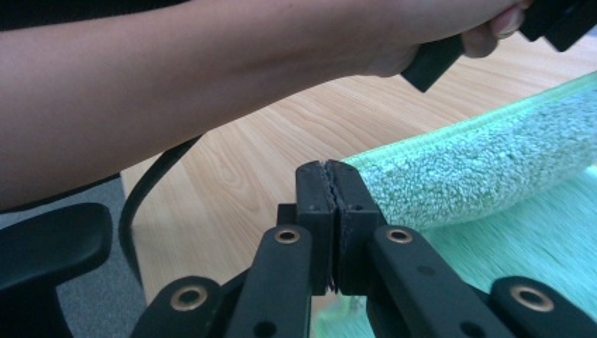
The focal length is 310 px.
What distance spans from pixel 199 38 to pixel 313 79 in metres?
0.060

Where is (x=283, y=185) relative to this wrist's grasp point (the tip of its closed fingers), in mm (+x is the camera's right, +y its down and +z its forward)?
(-22, 8, 165)

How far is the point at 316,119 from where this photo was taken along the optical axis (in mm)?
357

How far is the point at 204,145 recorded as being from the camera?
352mm

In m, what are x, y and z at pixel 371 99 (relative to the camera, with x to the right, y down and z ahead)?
(0.089, -0.084, 0.371)

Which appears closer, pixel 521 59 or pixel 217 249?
pixel 217 249

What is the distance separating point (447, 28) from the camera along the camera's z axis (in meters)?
0.142

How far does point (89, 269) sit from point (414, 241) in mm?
296

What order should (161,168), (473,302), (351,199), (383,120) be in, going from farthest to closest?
(383,120) > (161,168) > (351,199) > (473,302)

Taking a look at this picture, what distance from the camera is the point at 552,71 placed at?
35.5 centimetres

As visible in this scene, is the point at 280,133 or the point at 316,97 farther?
the point at 316,97

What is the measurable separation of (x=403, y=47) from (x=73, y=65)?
152mm

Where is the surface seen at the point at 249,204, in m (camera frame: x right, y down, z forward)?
(-0.042, 0.031, 0.265)

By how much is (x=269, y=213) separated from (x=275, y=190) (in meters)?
0.027

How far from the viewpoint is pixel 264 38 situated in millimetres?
131

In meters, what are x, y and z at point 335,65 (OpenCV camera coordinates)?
(0.019, -0.053, 0.157)

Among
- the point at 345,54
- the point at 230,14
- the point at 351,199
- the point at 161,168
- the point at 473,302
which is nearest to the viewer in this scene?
the point at 473,302

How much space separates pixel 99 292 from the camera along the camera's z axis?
3.425 feet

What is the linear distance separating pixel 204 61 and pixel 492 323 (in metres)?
0.132

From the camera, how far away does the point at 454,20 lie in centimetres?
13.9

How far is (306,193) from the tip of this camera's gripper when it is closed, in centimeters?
2.8

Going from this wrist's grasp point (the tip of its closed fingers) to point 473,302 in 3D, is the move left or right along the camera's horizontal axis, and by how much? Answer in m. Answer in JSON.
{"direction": "right", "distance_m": 0.021}

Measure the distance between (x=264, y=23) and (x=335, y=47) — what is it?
0.036 meters

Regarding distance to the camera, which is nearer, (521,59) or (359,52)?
(359,52)

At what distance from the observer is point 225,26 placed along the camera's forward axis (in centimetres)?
12.7

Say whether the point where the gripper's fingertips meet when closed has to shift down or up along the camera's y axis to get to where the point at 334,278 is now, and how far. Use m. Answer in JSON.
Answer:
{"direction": "down", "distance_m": 0.023}

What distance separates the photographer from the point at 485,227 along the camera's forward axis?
0.205 metres
